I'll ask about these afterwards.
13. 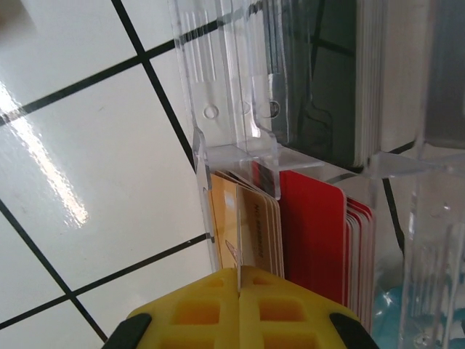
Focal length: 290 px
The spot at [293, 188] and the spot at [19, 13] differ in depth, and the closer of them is the spot at [293, 188].
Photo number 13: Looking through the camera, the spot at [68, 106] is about 13.7 centimeters away.
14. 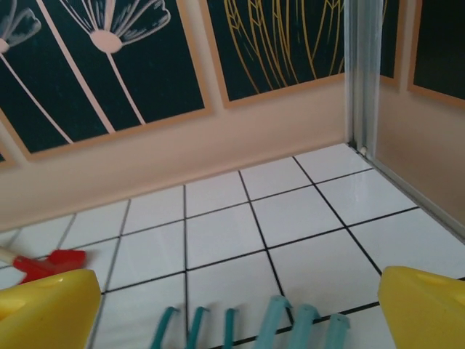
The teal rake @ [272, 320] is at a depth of 23.8 centimeters.
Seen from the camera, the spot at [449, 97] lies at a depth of 34.3 centimeters.
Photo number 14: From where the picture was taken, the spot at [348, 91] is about 50.4 centimeters away.
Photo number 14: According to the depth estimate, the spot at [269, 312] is 24.4 centimeters from the camera.
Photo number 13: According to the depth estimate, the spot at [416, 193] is 17.6 centimeters from the camera.
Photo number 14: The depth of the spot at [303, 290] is 28.6 centimeters.
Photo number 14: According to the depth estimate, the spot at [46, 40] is 41.0 centimeters from the camera.
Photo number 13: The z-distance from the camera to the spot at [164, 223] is 16.2 centimeters.
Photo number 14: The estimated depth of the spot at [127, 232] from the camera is 42.8 centimeters.
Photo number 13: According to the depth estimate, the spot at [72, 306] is 17.0 centimeters from the camera.
